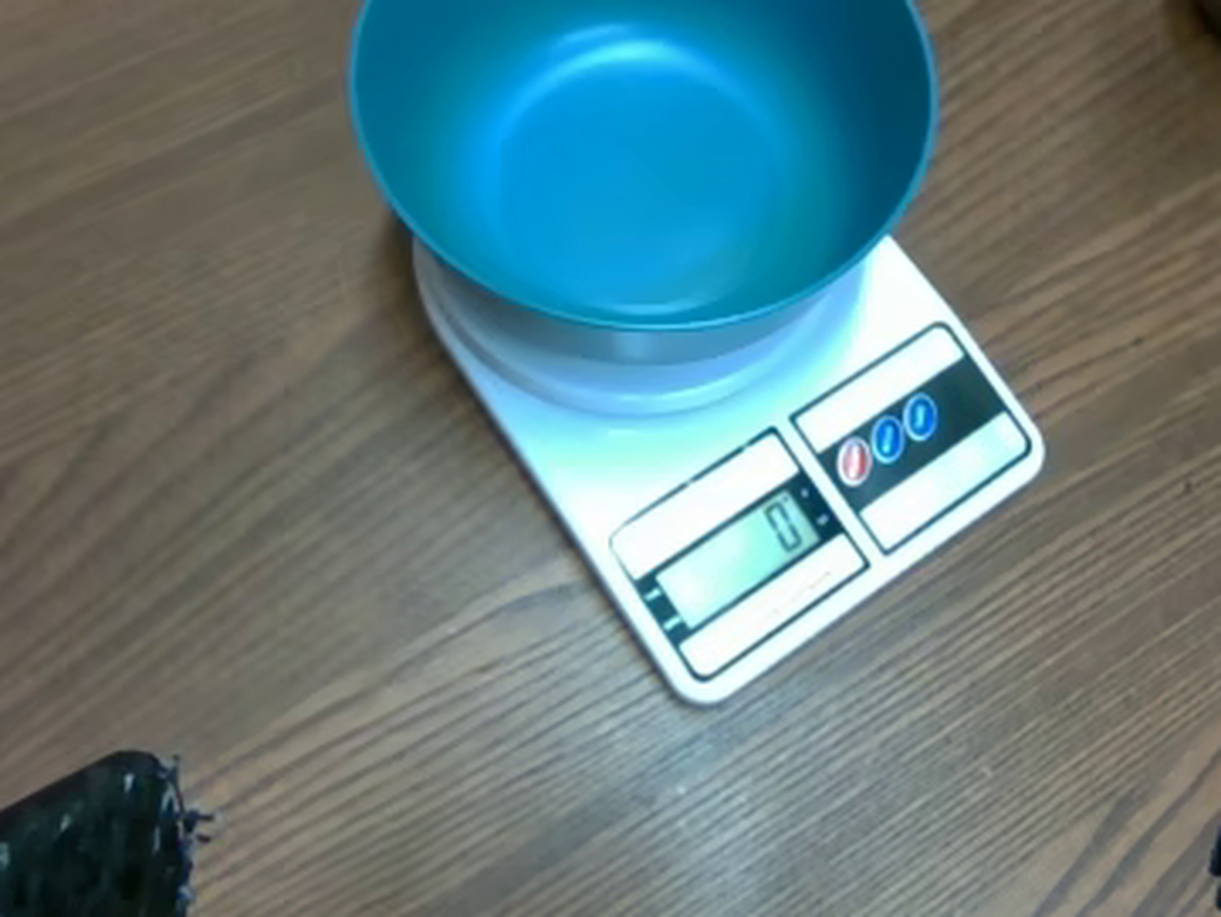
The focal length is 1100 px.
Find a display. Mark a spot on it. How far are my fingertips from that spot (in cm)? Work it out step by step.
Where the fingertips would meet: pixel (712, 817), depth ≈ 9.5 cm
Display: pixel (766, 539), depth ≈ 35.2 cm
Ahead = object depth − fingertip depth = 35.2 − 9.5 = 25.7 cm
Right of the fingertips ≈ 1.5 cm
Down from the fingertips ≈ 0.2 cm
Straight-line distance = √(ahead² + right² + down²) = √(25.7² + 1.5² + 0.2²) = 25.7 cm
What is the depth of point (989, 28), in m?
0.461
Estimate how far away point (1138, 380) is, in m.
0.407
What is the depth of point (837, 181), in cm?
36.1
